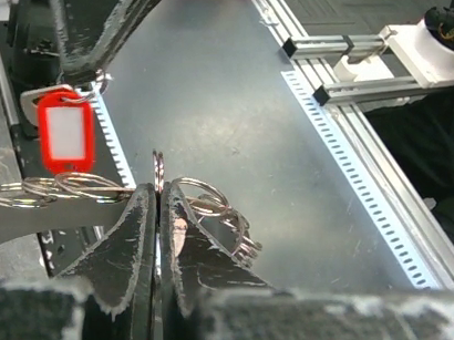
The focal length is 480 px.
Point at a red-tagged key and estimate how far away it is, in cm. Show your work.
Position in the image: (64, 117)
Edges: (39, 133), (92, 130)
Size in the image = √((92 − 39)² + (133 − 130)²) = 53 px
Real size ≈ 2.2 cm
Depth = focal length × real size ÷ size in the image = 480 × 2.2 ÷ 53 = 19.9 cm
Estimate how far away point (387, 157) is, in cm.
79.0
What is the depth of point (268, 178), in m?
0.677
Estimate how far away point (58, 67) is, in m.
0.599
